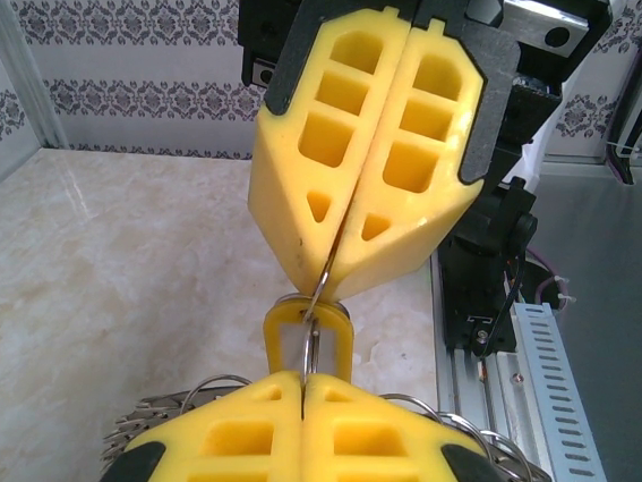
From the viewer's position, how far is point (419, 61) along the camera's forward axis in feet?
0.340

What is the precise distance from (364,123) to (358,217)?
2.1cm

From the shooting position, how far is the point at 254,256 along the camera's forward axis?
575 mm

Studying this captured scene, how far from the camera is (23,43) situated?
0.753m

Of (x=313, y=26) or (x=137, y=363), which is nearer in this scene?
(x=313, y=26)

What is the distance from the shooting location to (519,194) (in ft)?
1.362

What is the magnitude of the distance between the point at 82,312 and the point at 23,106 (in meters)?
0.533

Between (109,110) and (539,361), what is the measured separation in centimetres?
81.1

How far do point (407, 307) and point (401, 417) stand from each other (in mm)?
446

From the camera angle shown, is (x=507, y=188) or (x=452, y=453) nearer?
(x=452, y=453)

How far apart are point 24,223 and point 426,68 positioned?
706 mm

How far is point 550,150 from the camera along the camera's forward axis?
2.426 ft

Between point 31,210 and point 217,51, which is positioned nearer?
point 31,210

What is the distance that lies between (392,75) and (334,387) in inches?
2.70

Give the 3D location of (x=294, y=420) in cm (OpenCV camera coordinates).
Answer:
(-0.4, 2.9, 7.2)

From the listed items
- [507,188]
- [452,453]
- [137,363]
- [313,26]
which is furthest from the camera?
[137,363]

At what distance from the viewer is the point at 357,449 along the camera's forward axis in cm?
7.5

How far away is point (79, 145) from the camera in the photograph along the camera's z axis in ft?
2.900

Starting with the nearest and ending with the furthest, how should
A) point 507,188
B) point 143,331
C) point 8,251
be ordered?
1. point 507,188
2. point 143,331
3. point 8,251

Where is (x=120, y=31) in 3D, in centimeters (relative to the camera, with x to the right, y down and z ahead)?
(-33.5, -35.0, 71.8)

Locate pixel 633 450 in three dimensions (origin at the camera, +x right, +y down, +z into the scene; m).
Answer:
(0.263, 0.177, 0.388)

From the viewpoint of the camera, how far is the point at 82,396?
426 millimetres

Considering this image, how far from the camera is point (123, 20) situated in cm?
70.7
